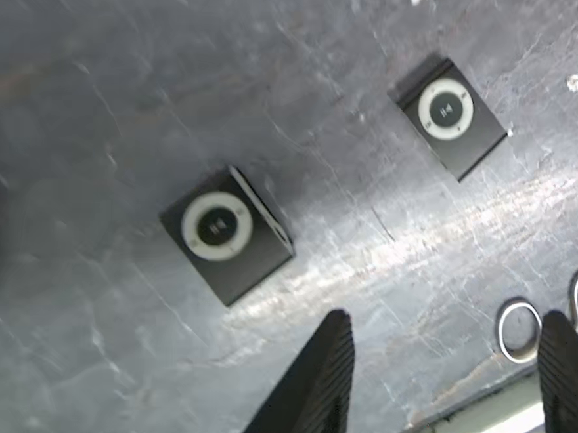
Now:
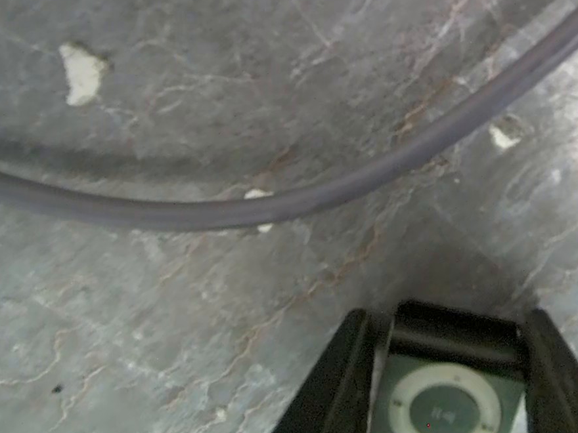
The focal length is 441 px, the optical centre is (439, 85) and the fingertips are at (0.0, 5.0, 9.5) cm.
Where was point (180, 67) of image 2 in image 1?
out of view
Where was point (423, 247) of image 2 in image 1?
[486, 24]
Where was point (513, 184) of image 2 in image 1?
out of view
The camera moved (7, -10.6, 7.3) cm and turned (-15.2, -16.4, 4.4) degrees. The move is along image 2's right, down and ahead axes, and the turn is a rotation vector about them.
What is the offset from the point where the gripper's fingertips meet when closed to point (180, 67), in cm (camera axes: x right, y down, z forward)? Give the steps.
In image 1: out of view, so can't triangulate
Depth ~ 7.9 cm
Right of the camera = (x - centre x) * depth / focal length = (180 - 439) * 7.9 / 441 = -4.6 cm
Down from the camera = (y - centre y) * depth / focal length = (67 - 85) * 7.9 / 441 = -0.3 cm
Offset = (right, down, depth) - fingertips = (-4.6, -0.3, 7.9) - (0.0, 5.0, 9.5) = (-4.6, -5.3, -1.6) cm
Would closing now pinch that exact spot? no
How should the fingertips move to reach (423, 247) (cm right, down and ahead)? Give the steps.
In image 1: (486, 24)
Lens distortion: small
With the camera's turn undone = (486, 24) rotated by (15.2, 16.4, -4.4) degrees = (621, -123)
Parallax in y = -123 - 247 = -370 px
Pixels from centre = -123 - 85 = -208 px
Depth = (focal length * move down - pixels from centre * move ahead) / parallax = (441 * (-10.6) - (-208) * 7.3) / (-370) = (-4674.6 - (-1518.4)) / (-370) = -3156.2 / (-370) = 8.5 cm
Right of the camera ~ -0.3 cm
Down from the camera ~ 2.9 cm
Offset = (right, down, depth) - fingertips = (-0.3, 2.9, 8.5) - (0.0, 5.0, 9.5) = (-0.3, -2.1, -1.0) cm
Would closing now pinch that exact spot? no
